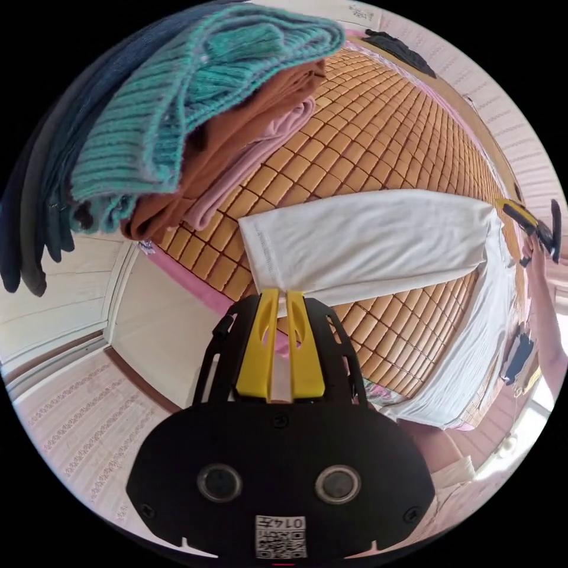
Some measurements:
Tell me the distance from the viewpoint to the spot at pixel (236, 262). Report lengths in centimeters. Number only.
19.6
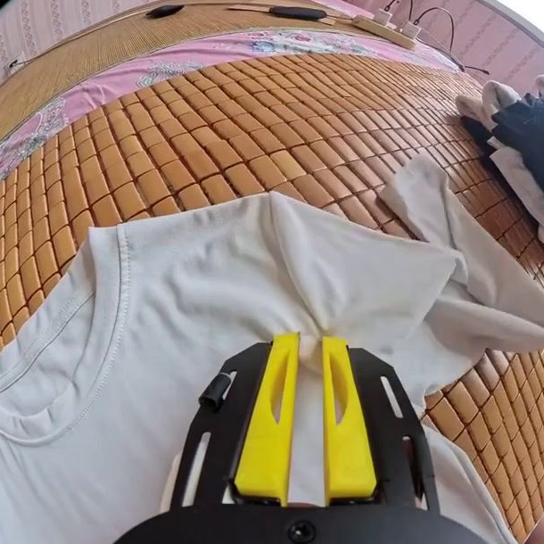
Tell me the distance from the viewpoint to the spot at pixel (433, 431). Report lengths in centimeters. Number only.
15.9
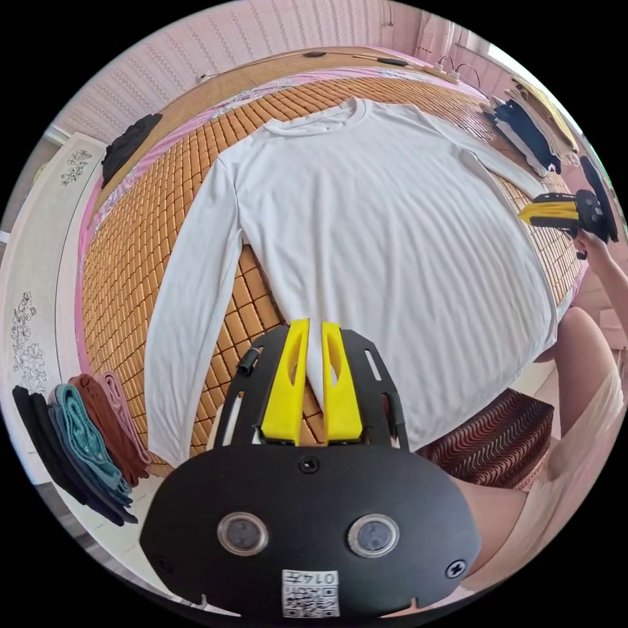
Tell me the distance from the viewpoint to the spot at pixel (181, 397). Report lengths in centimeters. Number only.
24.2
